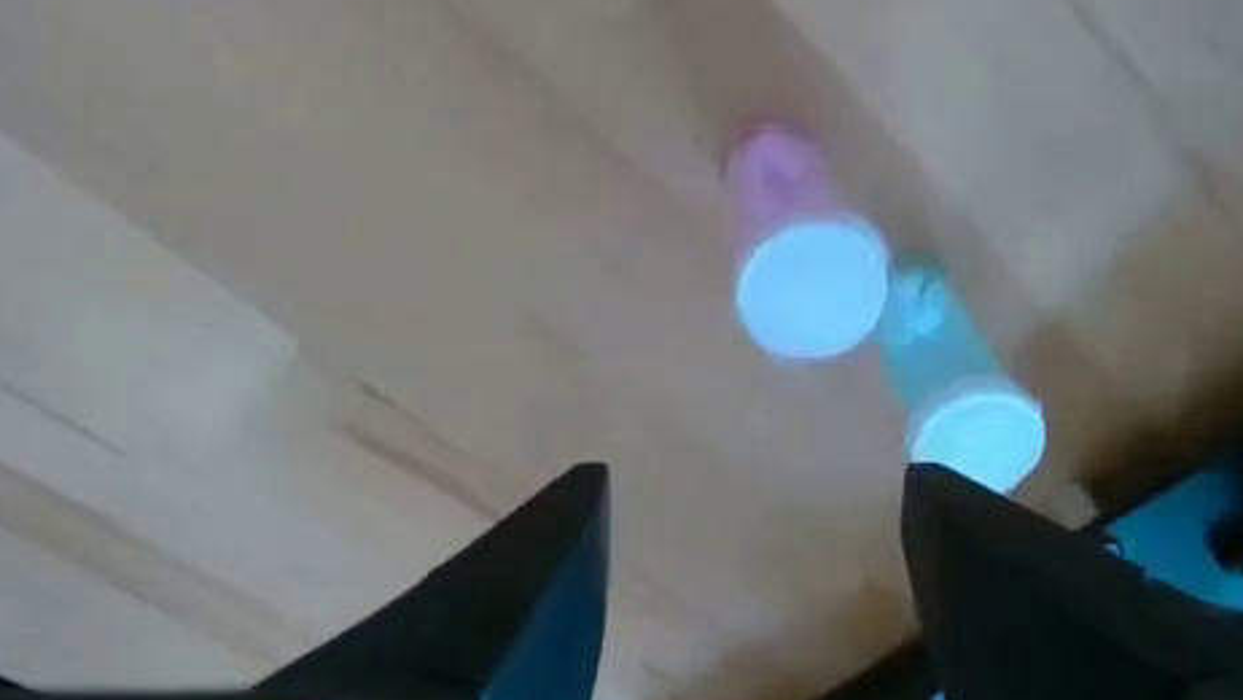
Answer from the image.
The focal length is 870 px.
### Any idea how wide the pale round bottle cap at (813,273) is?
2.7cm

